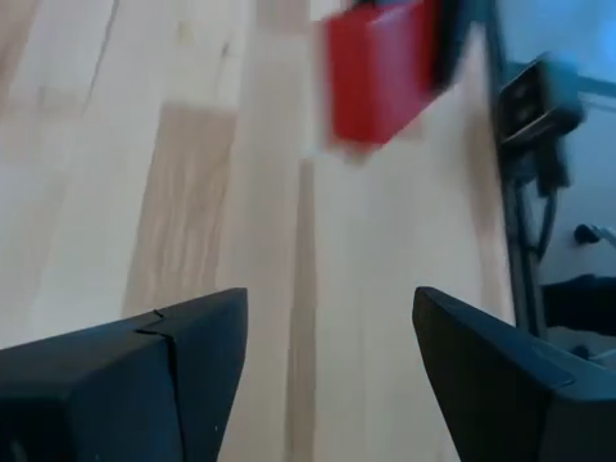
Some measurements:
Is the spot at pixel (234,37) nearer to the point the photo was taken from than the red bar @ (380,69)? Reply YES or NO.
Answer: NO
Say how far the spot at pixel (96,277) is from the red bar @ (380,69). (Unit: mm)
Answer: 186 millimeters
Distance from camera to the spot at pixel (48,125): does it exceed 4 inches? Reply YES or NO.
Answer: YES
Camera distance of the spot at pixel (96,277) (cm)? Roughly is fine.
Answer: 22 centimeters
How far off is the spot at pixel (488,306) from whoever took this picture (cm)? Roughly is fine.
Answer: 26 centimeters
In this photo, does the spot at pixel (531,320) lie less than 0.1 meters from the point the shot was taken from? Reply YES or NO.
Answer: NO
